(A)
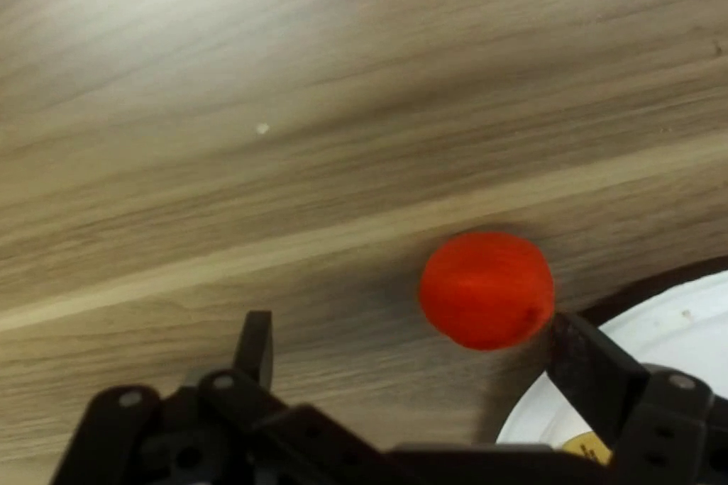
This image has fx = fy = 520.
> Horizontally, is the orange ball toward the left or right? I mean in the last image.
Right
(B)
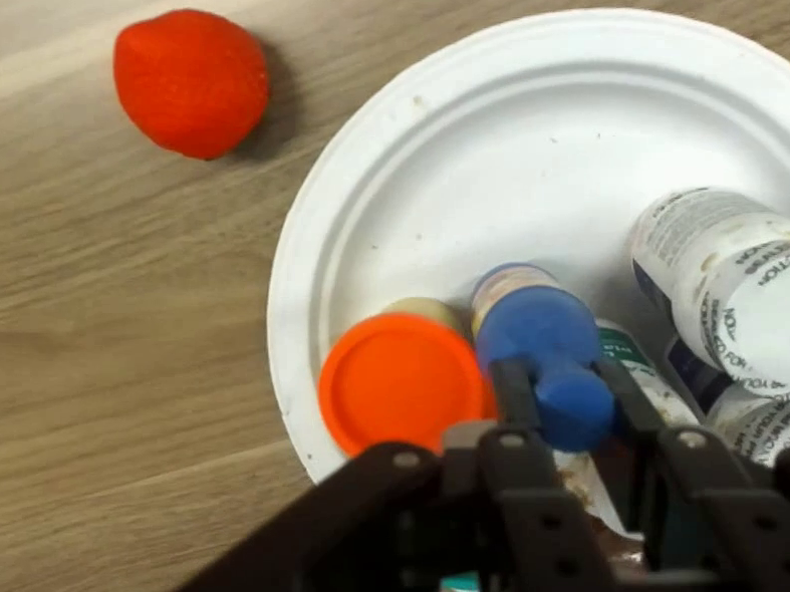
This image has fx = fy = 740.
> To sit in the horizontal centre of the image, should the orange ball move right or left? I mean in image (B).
Right
